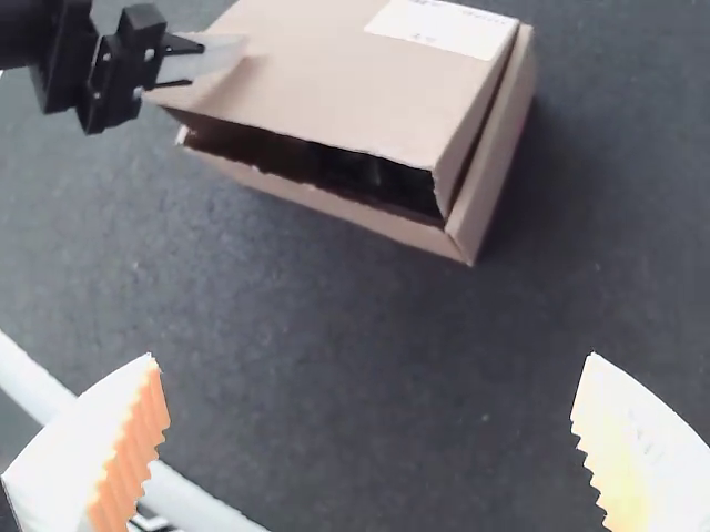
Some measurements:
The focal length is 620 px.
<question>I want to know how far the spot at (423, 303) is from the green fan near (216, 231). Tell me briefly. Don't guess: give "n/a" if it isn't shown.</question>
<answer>n/a</answer>
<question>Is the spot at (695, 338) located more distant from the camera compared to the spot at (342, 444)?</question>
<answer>No</answer>
